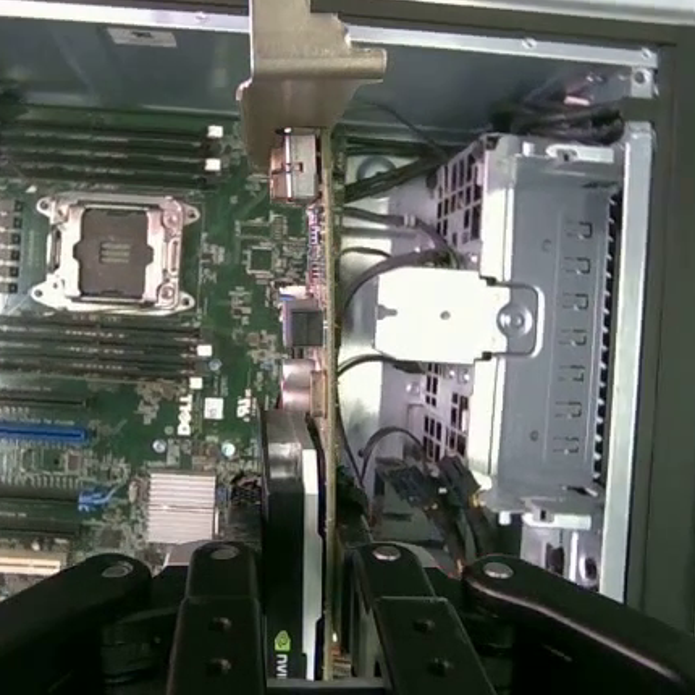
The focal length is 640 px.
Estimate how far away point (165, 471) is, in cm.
40.4
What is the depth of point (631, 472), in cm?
26.7
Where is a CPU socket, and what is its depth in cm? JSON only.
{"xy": [113, 243], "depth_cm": 40.3}
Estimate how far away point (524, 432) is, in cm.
33.3
